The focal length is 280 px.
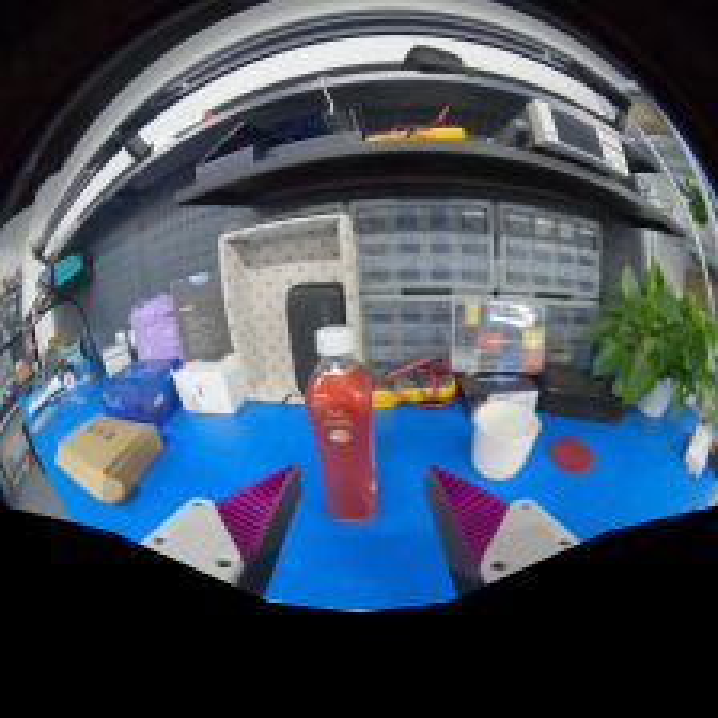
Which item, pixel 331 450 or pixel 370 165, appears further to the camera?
pixel 370 165

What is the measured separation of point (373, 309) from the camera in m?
0.549

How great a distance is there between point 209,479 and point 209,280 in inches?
15.61

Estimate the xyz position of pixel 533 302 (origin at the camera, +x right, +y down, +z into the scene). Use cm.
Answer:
(32.9, -10.4, 45.3)

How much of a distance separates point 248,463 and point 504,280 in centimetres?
56.2

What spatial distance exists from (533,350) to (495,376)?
0.095 metres

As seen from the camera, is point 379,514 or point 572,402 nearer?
point 379,514

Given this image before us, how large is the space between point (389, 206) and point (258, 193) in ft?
1.119

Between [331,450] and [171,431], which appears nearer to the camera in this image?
[331,450]

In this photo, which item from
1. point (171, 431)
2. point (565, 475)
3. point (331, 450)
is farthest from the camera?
point (171, 431)

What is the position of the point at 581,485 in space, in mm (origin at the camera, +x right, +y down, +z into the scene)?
(310, 180, 262)

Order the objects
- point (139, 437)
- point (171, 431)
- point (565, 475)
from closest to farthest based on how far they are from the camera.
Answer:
point (565, 475), point (139, 437), point (171, 431)

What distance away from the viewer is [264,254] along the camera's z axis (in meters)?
0.523

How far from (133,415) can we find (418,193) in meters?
0.841

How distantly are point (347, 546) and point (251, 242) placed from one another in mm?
550

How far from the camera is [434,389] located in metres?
0.484

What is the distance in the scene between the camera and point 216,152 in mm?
413

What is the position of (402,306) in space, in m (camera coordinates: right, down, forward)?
(0.081, -0.100, 0.538)

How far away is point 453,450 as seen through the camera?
1.292 feet

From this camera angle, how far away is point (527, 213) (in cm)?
41.9

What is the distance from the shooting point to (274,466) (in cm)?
39.1

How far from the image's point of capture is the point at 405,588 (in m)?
0.202

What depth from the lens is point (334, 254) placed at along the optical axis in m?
0.503
